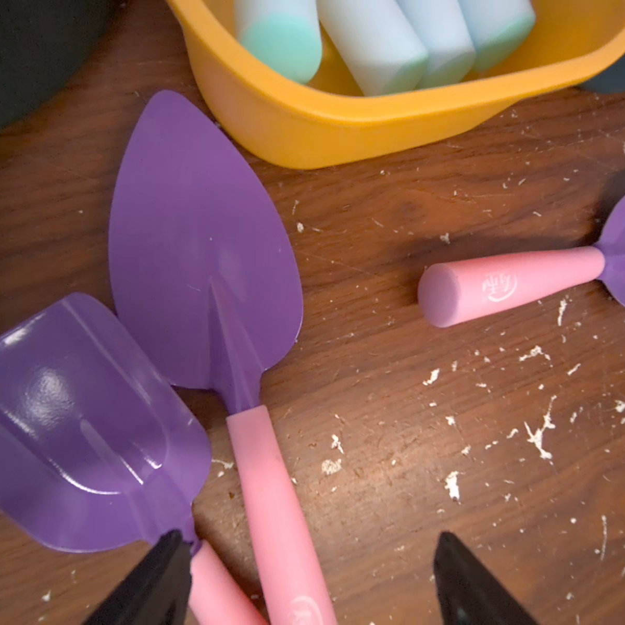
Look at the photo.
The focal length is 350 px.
alignment offset from the gripper axis to the purple scoop at (61, 411) - left by 0.087 m; up by 0.011 m
alignment offset from the gripper axis to the pointed purple shovel at (201, 244) - left by 0.041 m; up by 0.057 m
remaining fingertip advance to the purple scoop at (61, 411) - 0.037 m
forward fingertip travel left to the pointed purple shovel at (201, 244) - 0.075 m
